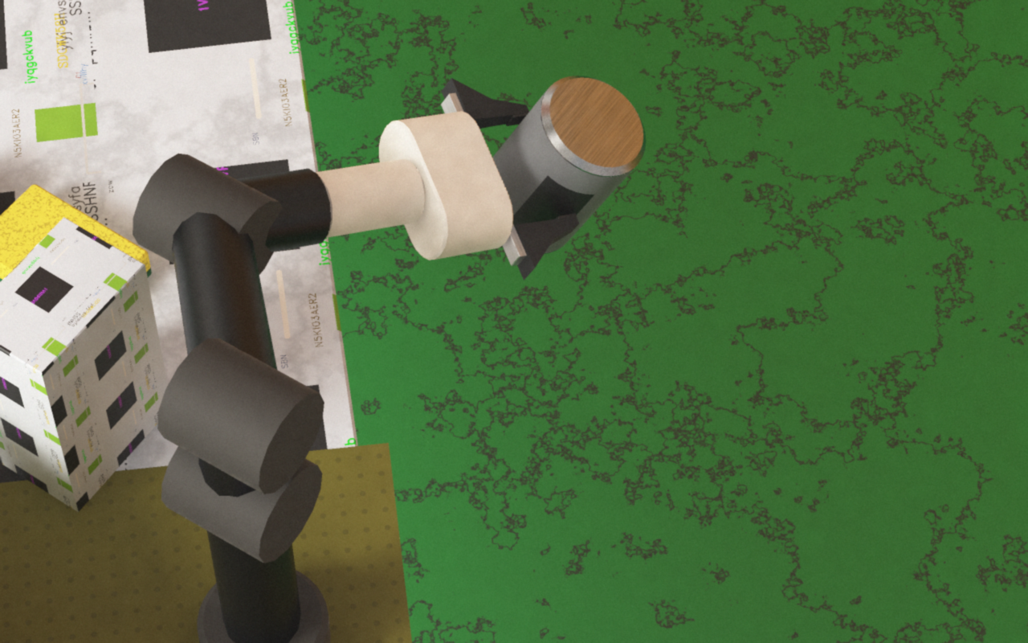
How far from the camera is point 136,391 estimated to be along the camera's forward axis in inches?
61.39

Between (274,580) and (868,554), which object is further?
(868,554)

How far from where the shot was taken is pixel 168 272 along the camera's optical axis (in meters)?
1.681

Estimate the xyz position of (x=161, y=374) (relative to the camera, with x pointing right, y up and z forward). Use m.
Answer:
(-0.227, -0.034, 1.580)

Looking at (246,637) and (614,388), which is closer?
(246,637)

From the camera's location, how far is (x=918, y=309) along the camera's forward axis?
2562 mm

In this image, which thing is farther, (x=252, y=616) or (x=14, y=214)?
(x=14, y=214)

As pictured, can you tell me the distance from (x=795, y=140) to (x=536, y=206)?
3.824 feet

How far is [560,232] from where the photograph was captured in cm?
155.5

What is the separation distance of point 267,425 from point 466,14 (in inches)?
61.45

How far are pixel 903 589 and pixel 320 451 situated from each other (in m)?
0.941

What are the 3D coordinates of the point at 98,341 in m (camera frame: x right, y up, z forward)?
(-0.251, -0.012, 1.481)

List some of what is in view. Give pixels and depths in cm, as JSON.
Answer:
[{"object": "box", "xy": [76, 363], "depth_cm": 147.0}]

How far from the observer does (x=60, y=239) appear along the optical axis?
149.3cm

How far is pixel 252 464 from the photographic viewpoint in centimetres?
128.2

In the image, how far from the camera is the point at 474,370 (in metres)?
2.513

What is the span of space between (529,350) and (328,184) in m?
1.065

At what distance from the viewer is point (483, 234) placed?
4.986ft
